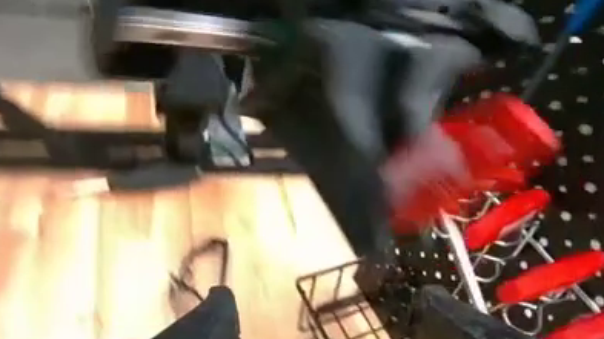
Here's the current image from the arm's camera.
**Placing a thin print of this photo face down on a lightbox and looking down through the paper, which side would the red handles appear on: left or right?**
Left.

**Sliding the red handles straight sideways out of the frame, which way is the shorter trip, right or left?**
Right.

